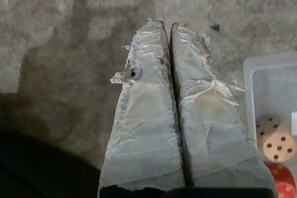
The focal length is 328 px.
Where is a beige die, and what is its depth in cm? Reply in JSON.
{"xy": [276, 139], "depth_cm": 46.2}
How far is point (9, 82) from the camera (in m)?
0.519
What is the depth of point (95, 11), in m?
0.480
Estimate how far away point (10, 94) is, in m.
0.525
